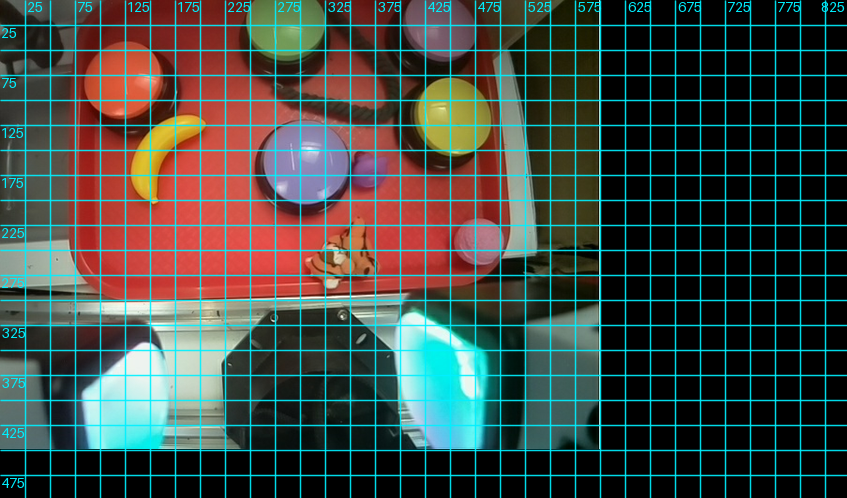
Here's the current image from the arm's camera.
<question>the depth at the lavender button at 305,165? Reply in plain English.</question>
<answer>It's 0.250 m away.</answer>
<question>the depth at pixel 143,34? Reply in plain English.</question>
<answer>Looks like 0.289 m.</answer>
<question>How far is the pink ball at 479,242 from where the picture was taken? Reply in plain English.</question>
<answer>0.258 m from the camera.</answer>
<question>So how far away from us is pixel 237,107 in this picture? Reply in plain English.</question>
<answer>Somewhere near 0.288 m.</answer>
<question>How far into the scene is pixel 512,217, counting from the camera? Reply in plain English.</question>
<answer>About 0.295 m.</answer>
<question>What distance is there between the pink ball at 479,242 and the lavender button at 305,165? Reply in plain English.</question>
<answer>About 0.163 m.</answer>
